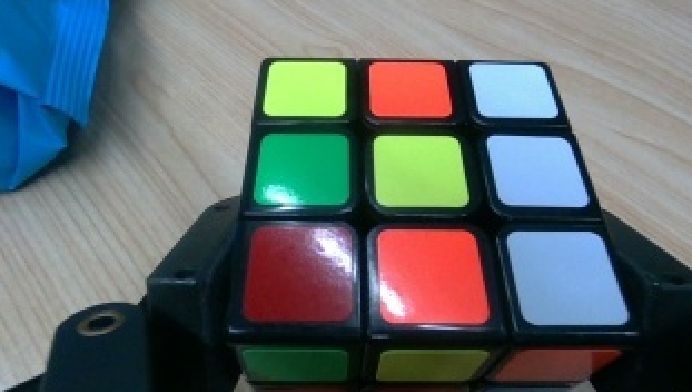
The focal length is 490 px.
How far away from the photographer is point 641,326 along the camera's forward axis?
0.063 meters

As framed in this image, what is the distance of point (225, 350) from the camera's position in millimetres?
73

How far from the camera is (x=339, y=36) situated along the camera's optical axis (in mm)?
187

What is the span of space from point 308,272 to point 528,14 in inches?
7.05

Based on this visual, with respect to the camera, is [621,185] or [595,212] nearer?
[595,212]

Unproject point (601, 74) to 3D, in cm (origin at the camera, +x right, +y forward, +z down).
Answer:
(9.5, 17.8, -4.5)

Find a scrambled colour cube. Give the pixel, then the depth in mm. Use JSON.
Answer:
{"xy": [417, 210], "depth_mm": 70}

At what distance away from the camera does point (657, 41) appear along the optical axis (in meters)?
0.191

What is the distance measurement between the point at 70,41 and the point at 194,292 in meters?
0.107

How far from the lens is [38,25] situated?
0.131m

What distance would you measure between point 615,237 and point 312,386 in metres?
0.053

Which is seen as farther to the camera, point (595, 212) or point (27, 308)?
point (27, 308)

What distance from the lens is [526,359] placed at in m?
0.064

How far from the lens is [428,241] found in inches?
2.66

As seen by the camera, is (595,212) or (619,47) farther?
(619,47)

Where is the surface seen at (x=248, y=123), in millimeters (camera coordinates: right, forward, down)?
(-32, 159, -24)

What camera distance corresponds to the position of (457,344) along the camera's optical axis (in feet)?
0.199
